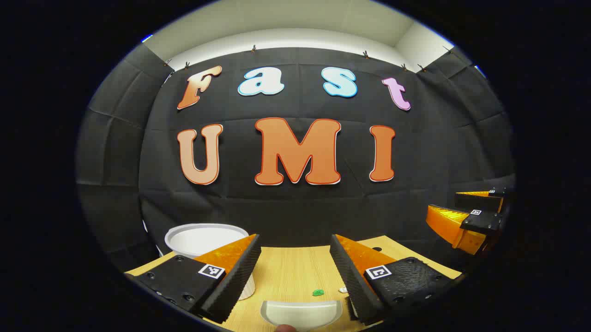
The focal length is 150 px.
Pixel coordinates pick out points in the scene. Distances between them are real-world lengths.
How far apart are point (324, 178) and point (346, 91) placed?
480 millimetres

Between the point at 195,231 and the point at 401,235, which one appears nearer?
the point at 195,231

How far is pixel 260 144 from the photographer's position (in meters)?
0.530

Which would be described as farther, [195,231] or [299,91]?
[299,91]

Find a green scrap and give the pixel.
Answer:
(318,293)

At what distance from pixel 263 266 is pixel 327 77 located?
966 millimetres

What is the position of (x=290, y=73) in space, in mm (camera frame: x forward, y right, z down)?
(583, -23, -527)

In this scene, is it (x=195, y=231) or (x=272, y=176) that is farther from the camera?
(x=272, y=176)

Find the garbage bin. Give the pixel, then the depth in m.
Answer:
[196, 240], 0.298 m

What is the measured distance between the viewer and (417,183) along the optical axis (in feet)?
1.760

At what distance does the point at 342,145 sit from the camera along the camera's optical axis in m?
0.538

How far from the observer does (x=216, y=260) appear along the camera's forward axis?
0.069 m

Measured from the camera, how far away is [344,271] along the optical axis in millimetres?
73

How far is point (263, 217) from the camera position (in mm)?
524

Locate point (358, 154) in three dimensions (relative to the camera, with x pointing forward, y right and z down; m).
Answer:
(0.539, 0.248, -0.059)

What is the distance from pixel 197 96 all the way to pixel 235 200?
0.660 m

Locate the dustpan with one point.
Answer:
(301, 312)

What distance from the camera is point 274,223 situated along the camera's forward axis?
1.727 ft

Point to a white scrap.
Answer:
(343, 289)

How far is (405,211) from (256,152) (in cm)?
73.9

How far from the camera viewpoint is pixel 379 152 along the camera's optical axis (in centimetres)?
54.3
